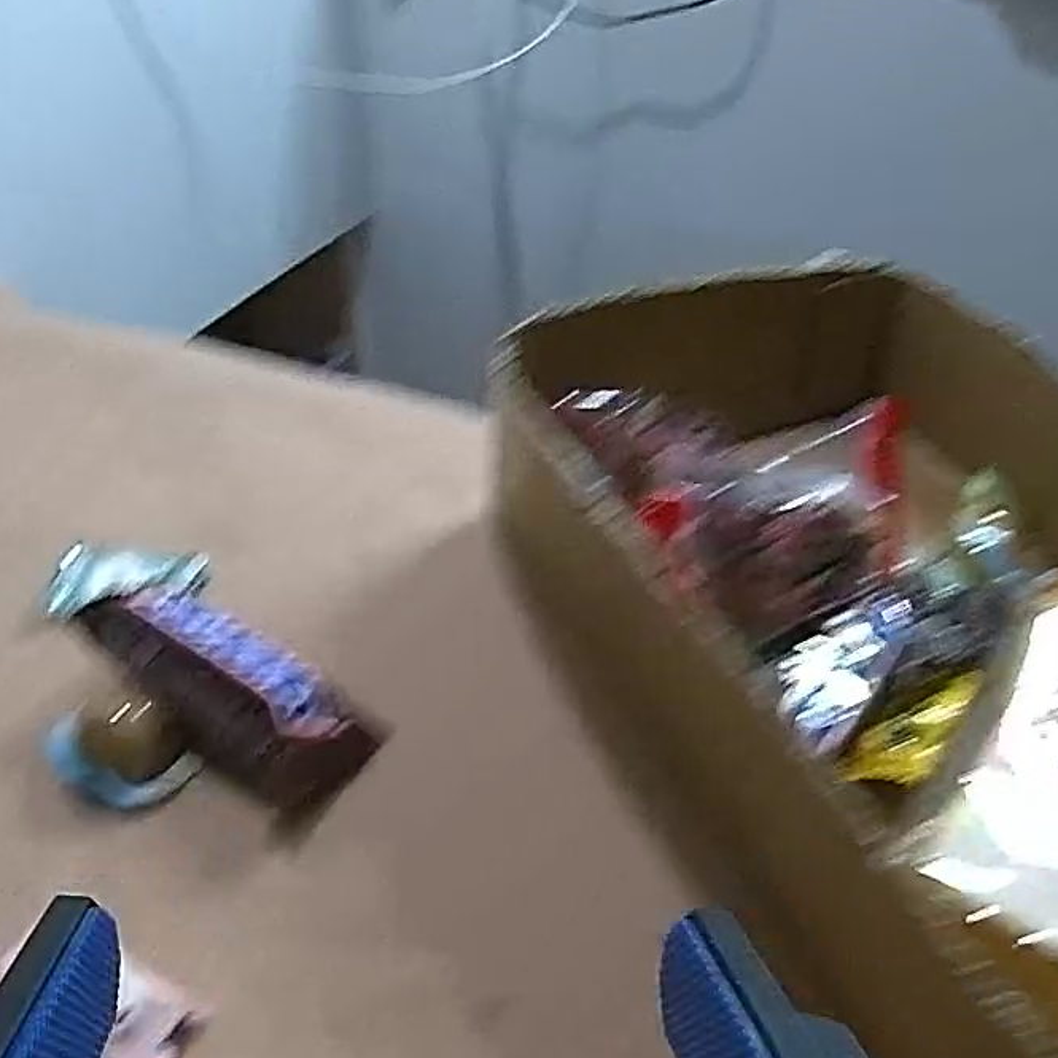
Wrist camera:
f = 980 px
1. Does a 5.5 cm opening suffice to grasp the chocolate bar @ (x=264, y=719) across its width? Return JSON.
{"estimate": true}
2. I'd like the real length of the chocolate bar @ (x=264, y=719), please. In cm, please. Return JSON.
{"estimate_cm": 7.2}
3. How far are the small pink packet @ (x=158, y=1014) and the chocolate bar @ (x=264, y=719) from each other, in cm? Return JSON.
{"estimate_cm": 7.1}
